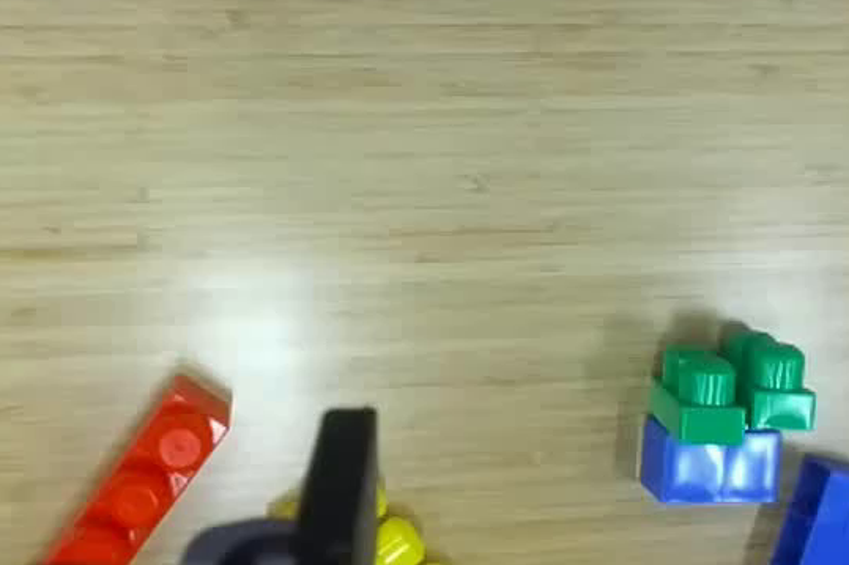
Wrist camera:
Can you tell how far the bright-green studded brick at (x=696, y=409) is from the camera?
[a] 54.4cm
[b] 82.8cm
a
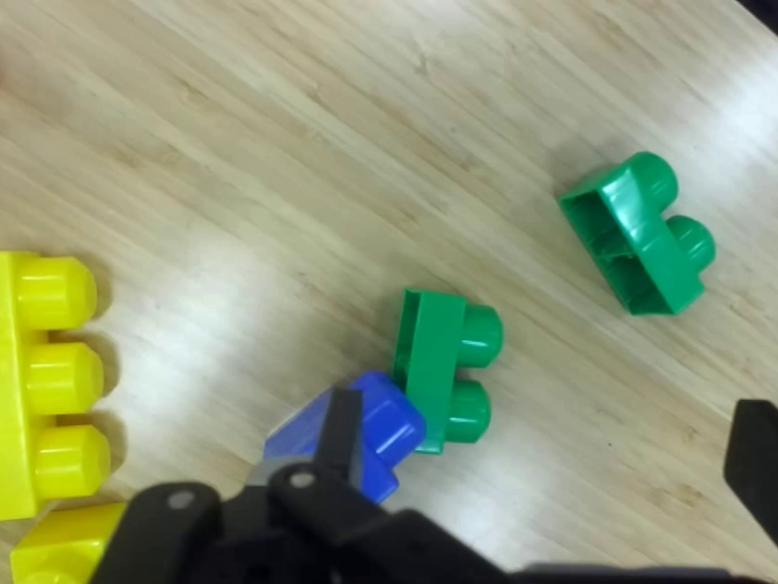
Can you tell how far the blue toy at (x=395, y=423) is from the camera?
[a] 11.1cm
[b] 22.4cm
b
